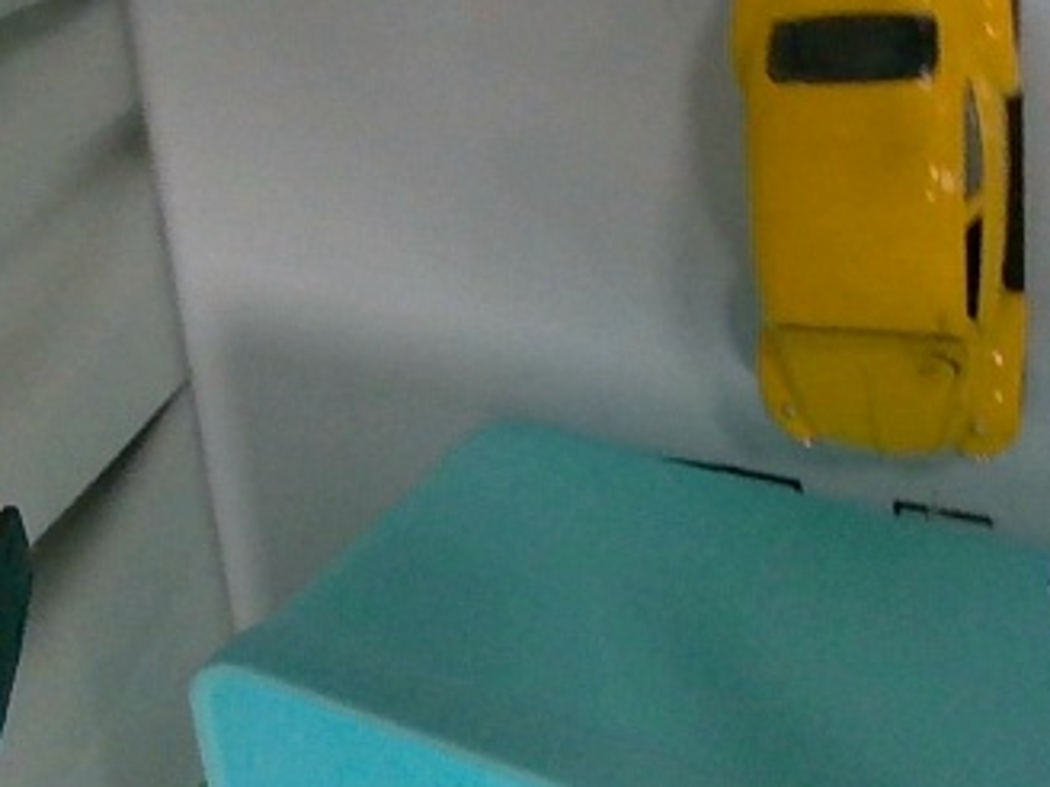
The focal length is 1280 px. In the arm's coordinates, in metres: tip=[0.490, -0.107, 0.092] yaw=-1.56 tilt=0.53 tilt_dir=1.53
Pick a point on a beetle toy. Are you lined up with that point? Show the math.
Beetle toy: at (881, 171)
Where the gripper would land: (871, 54)
Offset right in the picture ≈ 0.007 m
Offset up in the picture ≈ -0.017 m
Picture right, in the arm's axes = (cos(yaw), sin(yaw)) = (cos(-1.56), sin(-1.56)) = (0.011, -1.000)
Picture up, in the arm's axes = (-sin(yaw), cos(yaw)) = (1.000, 0.011)
Move = offset right * picture right + offset up * picture up = 0.007 * (0.011, -1.000) + (-0.017) * (1.000, 0.011) = (-0.017, -0.007) m
New position = tip + move = (0.490, -0.107) + (-0.017, -0.007) = (0.473, -0.114) m
Length of the move = sqrt((-0.017)^2 + (-0.007)^2) = 0.018 m
Lined up (within 0.02 m)? 0.018 < 0.02, so yes
